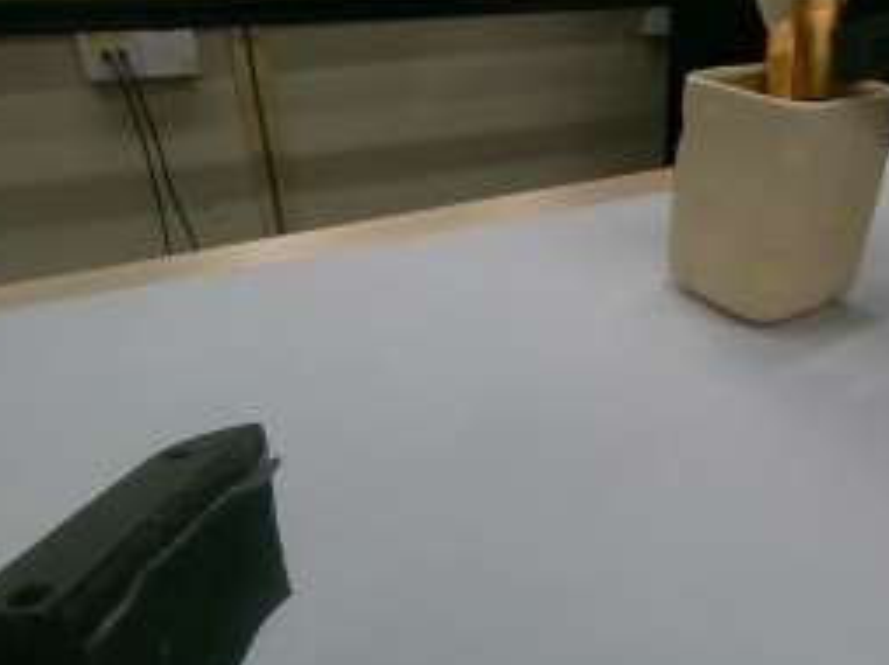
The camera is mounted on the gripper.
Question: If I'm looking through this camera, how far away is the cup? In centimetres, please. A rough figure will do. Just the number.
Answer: 34

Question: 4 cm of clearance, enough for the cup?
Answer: no

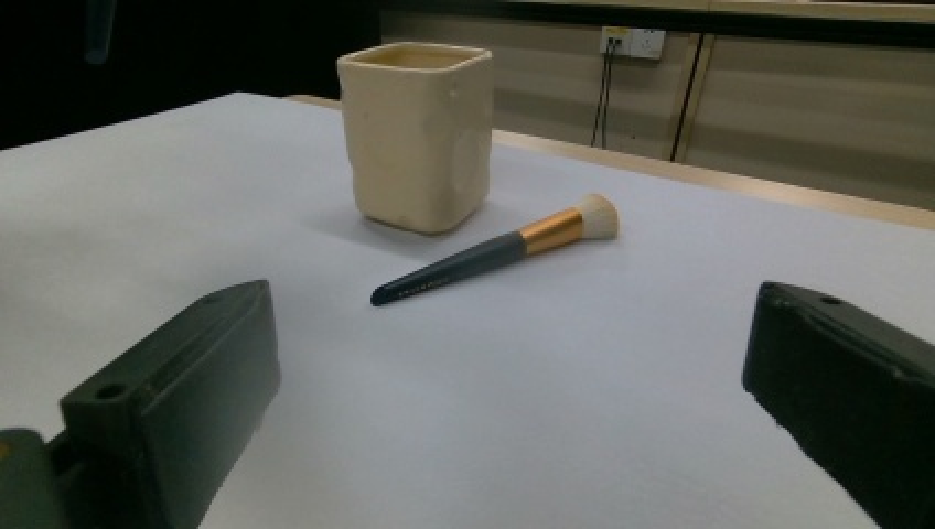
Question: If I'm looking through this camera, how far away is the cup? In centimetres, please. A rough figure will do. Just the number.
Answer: 28

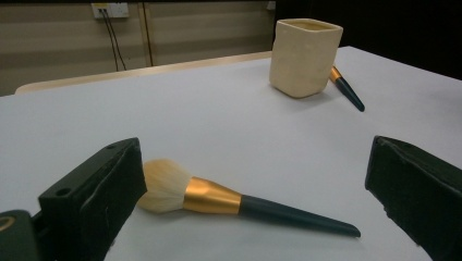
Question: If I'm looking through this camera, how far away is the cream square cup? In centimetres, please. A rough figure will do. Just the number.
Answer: 35

